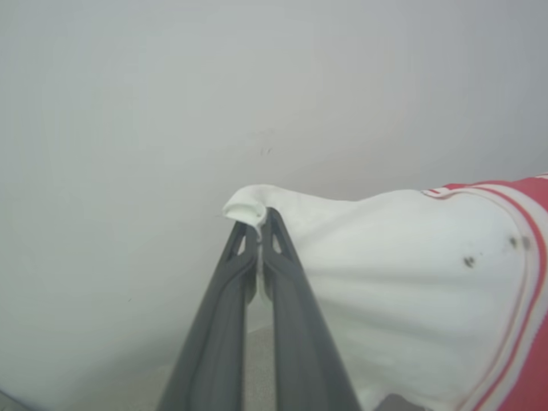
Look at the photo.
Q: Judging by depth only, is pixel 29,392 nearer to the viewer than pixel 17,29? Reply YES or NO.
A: NO
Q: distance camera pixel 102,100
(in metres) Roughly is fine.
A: about 0.31 m
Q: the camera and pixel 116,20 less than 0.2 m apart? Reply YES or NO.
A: NO
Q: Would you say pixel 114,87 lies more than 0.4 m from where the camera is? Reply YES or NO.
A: NO
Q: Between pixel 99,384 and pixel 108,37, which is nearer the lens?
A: pixel 108,37
